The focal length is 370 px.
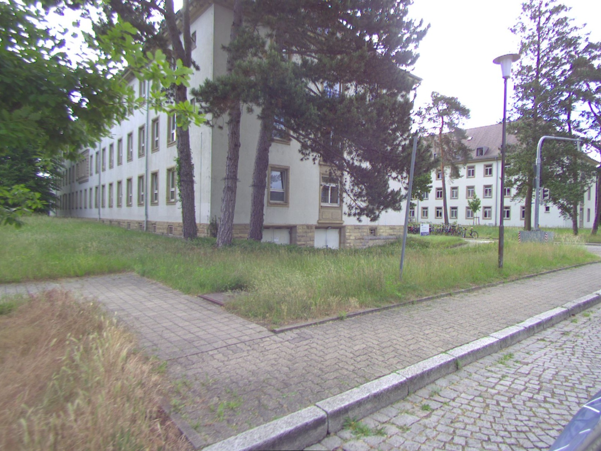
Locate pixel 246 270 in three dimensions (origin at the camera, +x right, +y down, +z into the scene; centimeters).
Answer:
(-105, 84, 733)

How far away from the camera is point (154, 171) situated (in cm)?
2429

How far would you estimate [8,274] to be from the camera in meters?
7.60

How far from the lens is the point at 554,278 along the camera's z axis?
9.51 meters

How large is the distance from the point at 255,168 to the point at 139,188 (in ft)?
51.0

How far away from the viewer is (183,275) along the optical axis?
7.92 metres

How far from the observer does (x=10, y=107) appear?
346 centimetres

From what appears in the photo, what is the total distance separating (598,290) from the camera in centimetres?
807

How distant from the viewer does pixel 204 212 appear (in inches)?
740

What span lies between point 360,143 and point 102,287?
9.72 meters

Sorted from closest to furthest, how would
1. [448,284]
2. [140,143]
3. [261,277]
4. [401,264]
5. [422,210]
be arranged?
[261,277]
[448,284]
[401,264]
[140,143]
[422,210]

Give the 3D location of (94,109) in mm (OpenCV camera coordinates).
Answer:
(-1888, -1023, 3381)

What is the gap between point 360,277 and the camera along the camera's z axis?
6.58 meters

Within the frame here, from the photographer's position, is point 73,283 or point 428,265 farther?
point 428,265

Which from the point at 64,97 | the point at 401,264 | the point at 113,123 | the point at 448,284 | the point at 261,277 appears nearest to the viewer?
the point at 64,97

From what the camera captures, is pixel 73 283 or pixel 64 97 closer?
pixel 64 97

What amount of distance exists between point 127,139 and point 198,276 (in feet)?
86.0

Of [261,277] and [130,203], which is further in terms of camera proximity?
[130,203]

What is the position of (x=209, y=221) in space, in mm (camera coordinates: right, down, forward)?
(-4496, -199, 18330)

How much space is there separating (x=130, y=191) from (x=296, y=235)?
48.2 feet

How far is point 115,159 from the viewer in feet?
105

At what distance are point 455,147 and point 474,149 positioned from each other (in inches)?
139

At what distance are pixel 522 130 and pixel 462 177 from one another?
3396 cm
